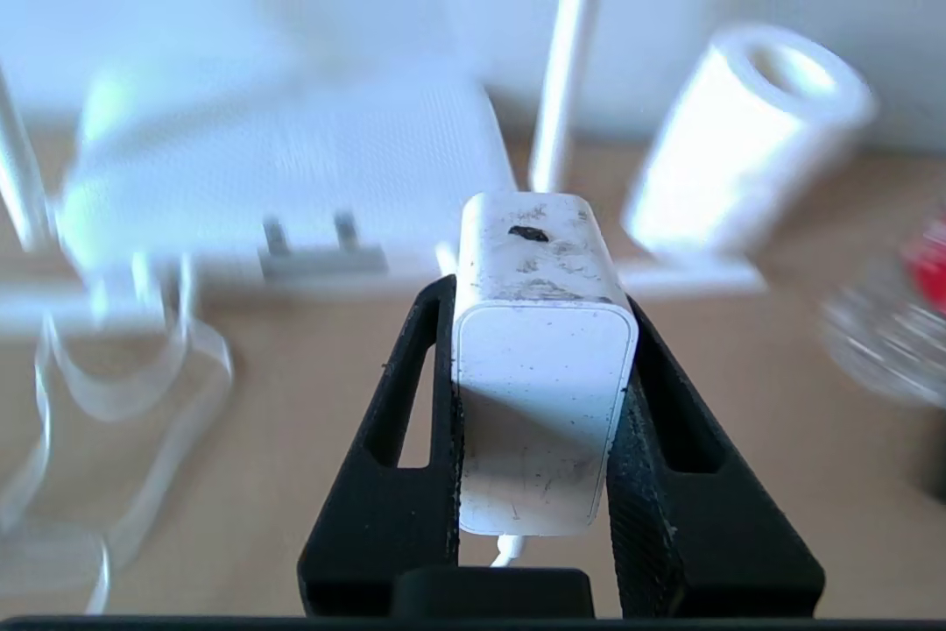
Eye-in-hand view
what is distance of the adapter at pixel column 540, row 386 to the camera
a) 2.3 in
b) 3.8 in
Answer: b
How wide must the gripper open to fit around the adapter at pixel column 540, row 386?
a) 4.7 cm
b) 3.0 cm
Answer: b
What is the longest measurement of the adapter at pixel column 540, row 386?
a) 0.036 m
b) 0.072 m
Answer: b
